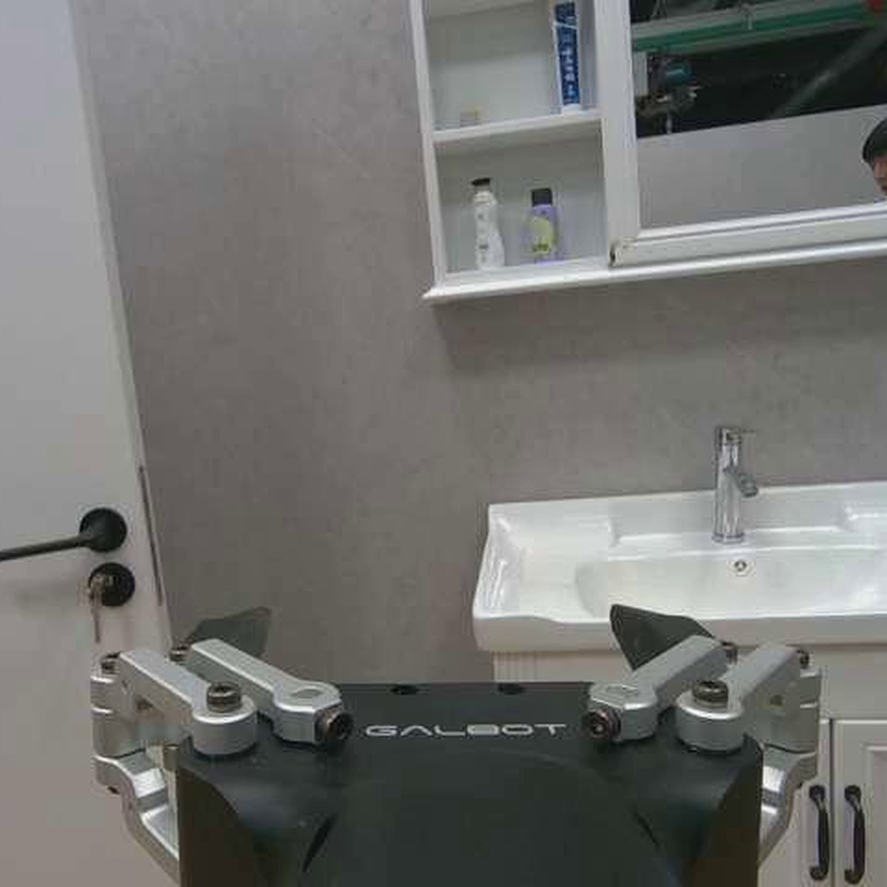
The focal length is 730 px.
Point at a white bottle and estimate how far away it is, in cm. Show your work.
Pixel: (488, 244)
Edges: (486, 178), (491, 268)
Span in pixels = sqrt((491 - 486)^2 + (268 - 178)^2) = 90 px
Actual span ≈ 14.5 cm
Depth = focal length * actual span / span in pixels = 730 * 14.5 / 90 = 117.6 cm
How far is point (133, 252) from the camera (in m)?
1.323
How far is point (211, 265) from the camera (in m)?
1.334
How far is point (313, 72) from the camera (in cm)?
124.5
